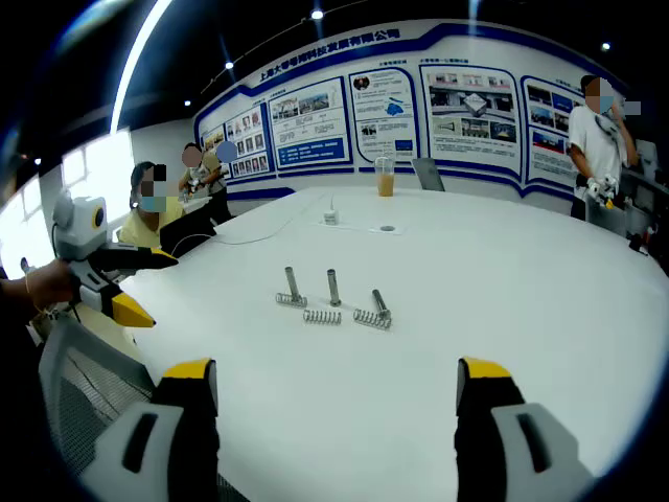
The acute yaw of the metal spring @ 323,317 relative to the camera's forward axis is 76 deg.
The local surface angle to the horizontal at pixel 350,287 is 0 deg.
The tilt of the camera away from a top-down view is 64 deg.
